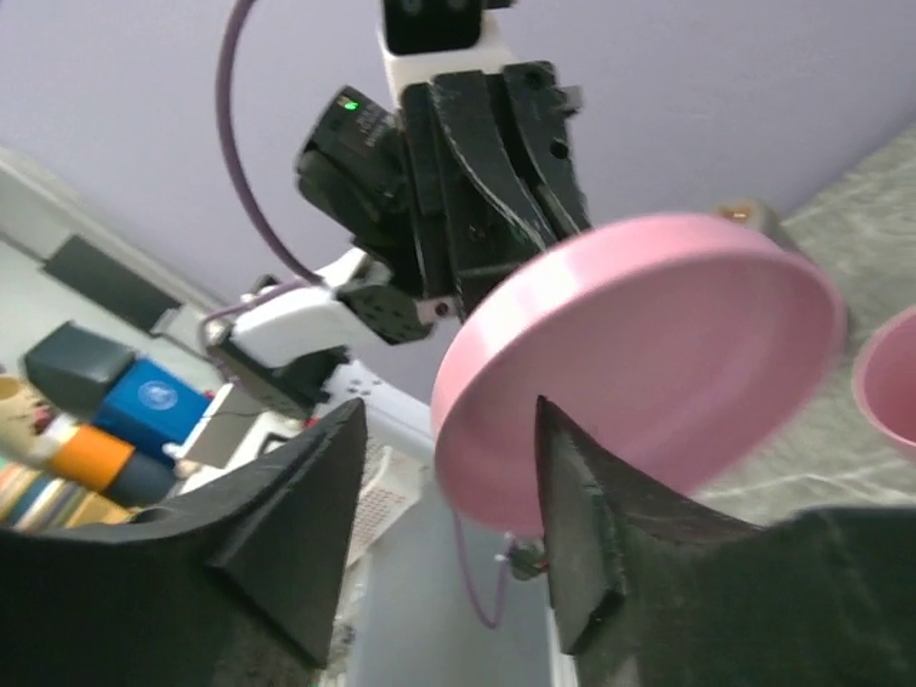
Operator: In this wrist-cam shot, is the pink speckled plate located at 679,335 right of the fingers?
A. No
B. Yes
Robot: B
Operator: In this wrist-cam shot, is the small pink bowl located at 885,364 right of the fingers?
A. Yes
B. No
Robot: A
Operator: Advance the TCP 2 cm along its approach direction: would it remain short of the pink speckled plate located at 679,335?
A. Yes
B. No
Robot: A
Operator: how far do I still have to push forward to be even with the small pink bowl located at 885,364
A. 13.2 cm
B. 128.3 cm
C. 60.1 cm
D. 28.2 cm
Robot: A
